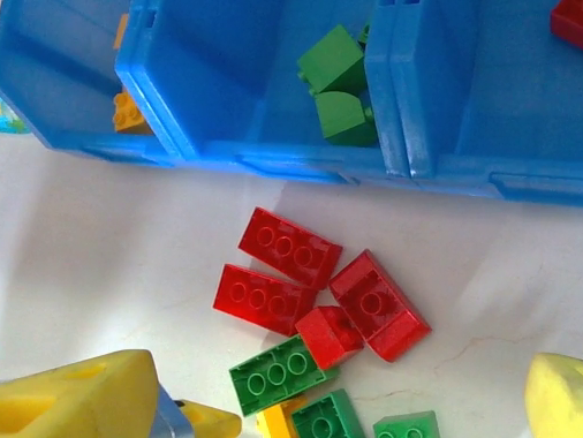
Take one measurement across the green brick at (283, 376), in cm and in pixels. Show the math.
Physical span ≈ 3.1 cm
Opposite edges: (270, 348), (292, 395)
Apparent span = √((292 − 270)² + (395 − 348)²) = 52 px
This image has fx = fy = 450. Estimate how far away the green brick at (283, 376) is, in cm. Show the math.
Distance = focal length × physical span / apparent span = 450 × 3.1 / 52 = 26.8 cm
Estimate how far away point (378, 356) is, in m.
0.28
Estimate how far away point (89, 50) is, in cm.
37.2
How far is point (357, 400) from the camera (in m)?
0.28
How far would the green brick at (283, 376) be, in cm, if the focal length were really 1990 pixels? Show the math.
Distance = focal length × physical span / apparent span = 1990 × 3.1 / 52 = 118.6 cm
